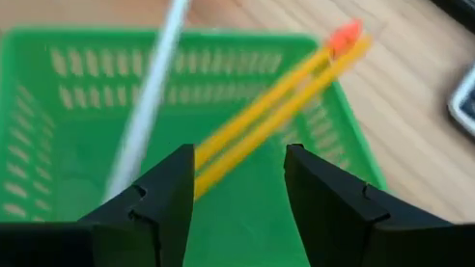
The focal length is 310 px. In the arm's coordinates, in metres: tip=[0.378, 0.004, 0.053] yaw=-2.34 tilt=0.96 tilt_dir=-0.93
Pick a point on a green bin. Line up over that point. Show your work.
Green bin: at (34, 136)
Where the gripper would land: (208, 207)
Error right in the image ~ -0.086 m
Error up in the image ~ 0.021 m
Image right, in the arm's axes = (cos(yaw), sin(yaw)) = (cos(-2.34), sin(-2.34)) = (-0.696, -0.718)
Image up, in the arm's axes = (-sin(yaw), cos(yaw)) = (0.718, -0.696)
Move = error right * image right + error up * image up = -0.086 * (-0.696, -0.718) + 0.021 * (0.718, -0.696) = (0.075, 0.047) m
New position = tip + move = (0.378, 0.004) + (0.075, 0.047) = (0.453, 0.051) m
Length of the move = sqrt(0.075**2 + 0.047**2) = 0.089 m
Already lined up (within 0.02 m)? 0.089 >= 0.02, so no
